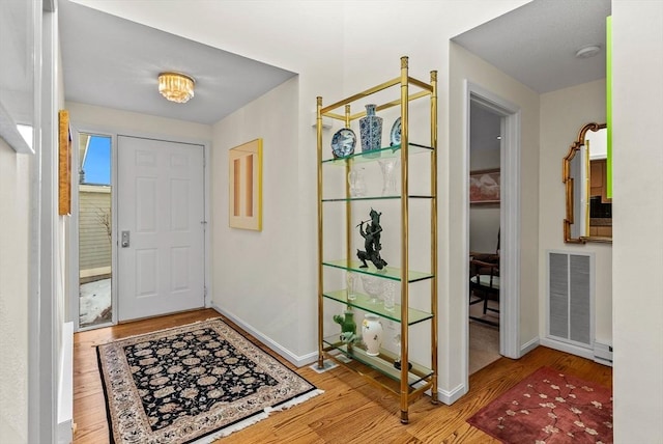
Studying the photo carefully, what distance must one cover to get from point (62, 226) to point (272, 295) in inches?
65.5

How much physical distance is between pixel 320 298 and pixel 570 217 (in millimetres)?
2323

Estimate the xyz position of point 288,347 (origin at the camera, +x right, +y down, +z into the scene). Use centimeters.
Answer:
(-36, 106, 290)

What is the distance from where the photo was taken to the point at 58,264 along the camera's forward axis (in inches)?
74.4

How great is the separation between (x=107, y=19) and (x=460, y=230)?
8.33 feet

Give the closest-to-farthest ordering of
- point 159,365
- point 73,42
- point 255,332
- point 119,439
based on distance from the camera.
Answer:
point 119,439 < point 73,42 < point 159,365 < point 255,332

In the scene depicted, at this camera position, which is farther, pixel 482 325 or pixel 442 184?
pixel 482 325

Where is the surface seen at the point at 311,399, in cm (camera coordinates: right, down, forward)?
(-13, 118, 227)

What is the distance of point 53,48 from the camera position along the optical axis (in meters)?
1.54

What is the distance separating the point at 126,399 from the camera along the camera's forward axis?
2254mm

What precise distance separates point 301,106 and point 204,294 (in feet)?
9.27

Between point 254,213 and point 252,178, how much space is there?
0.36m

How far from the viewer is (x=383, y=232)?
270 cm

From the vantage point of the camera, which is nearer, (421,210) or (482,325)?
(421,210)

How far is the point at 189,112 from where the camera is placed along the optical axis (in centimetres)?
385

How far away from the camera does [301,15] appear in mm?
2684

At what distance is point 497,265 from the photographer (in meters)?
4.18

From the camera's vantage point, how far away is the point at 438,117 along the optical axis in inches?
89.4

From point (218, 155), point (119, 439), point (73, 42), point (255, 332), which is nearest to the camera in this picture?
point (119, 439)

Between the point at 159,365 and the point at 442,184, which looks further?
the point at 159,365

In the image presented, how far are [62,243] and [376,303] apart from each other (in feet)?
7.48

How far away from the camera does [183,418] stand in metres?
2.06

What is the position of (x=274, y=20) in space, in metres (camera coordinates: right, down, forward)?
(-0.43, -1.50, 2.55)
